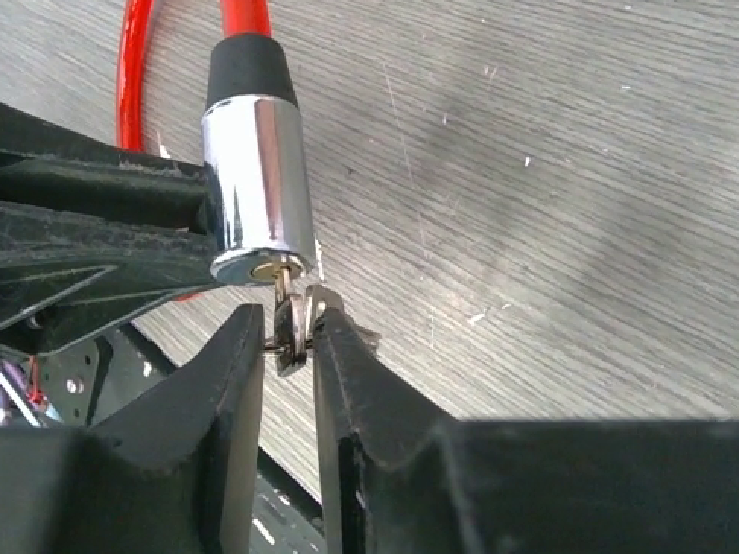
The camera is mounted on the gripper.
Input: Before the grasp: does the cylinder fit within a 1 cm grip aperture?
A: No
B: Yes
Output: A
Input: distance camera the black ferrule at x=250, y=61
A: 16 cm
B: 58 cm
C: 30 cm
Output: A
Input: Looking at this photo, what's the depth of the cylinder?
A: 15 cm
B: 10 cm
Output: A
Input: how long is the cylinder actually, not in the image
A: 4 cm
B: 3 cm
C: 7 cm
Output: A
